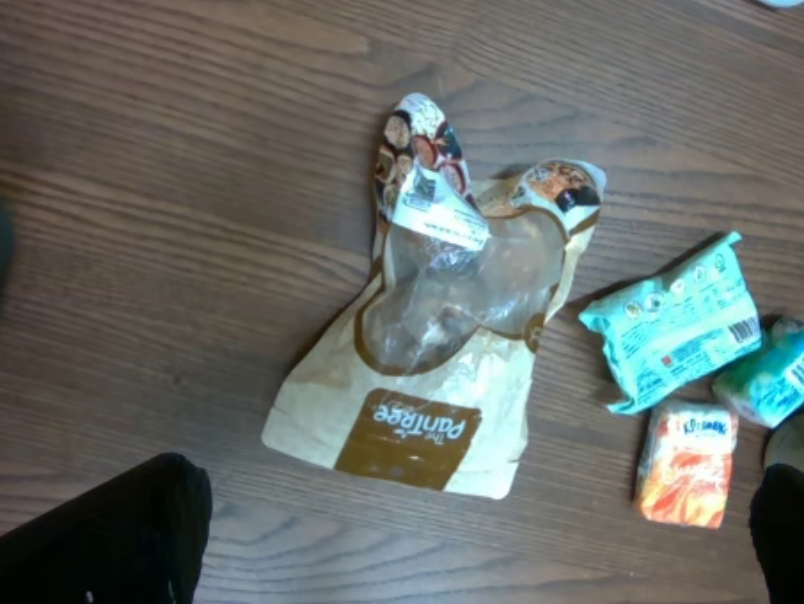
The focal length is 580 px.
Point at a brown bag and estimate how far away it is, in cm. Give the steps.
Position in the image: (405, 391)
Opposite edges: (378, 477), (498, 180)
Span in the image = √((498 − 378)² + (477 − 180)²) = 320 px
True span ≈ 18.5 cm
Depth = focal length × true span / span in the image = 580 × 18.5 / 320 = 33.5 cm
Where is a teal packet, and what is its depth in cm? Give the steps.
Position in the image: (677, 320)
Opposite edges: (652, 278), (701, 375)
Span in the image = √((701 − 652)² + (375 − 278)²) = 109 px
True span ≈ 6.8 cm
Depth = focal length × true span / span in the image = 580 × 6.8 / 109 = 36.2 cm
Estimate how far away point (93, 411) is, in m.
0.323
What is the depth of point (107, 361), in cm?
32.2
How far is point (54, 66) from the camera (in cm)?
30.7
